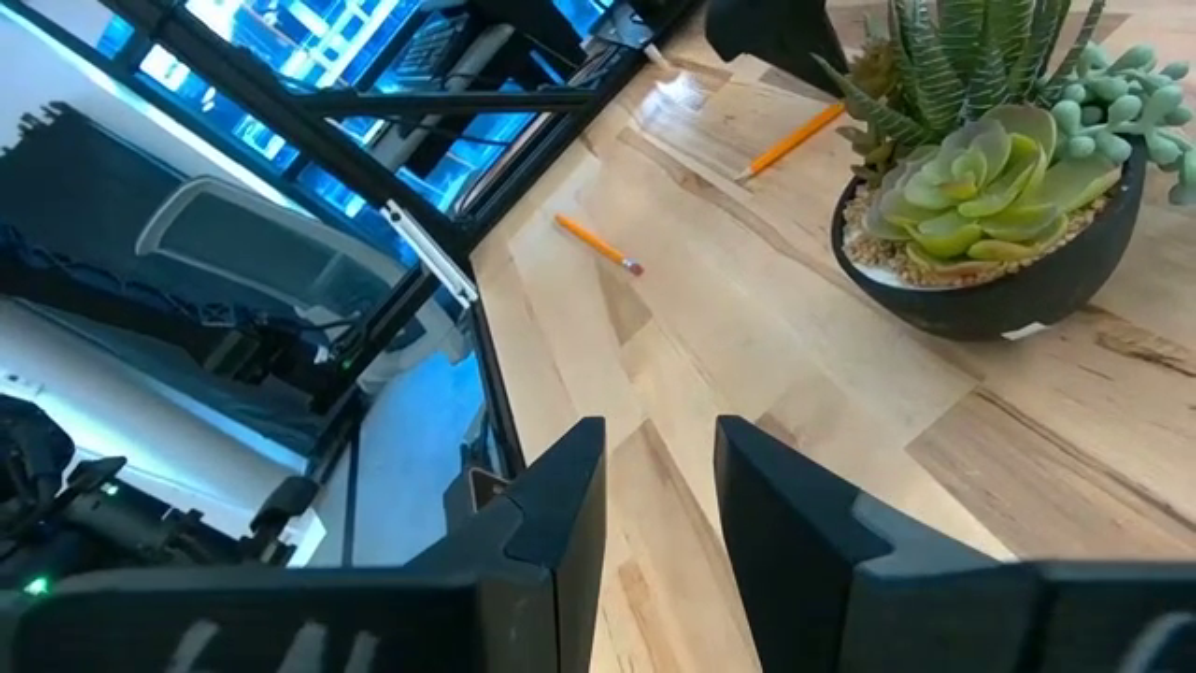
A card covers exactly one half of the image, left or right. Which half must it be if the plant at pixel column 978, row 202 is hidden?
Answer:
Right
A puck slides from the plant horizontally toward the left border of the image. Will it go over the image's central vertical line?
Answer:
Yes
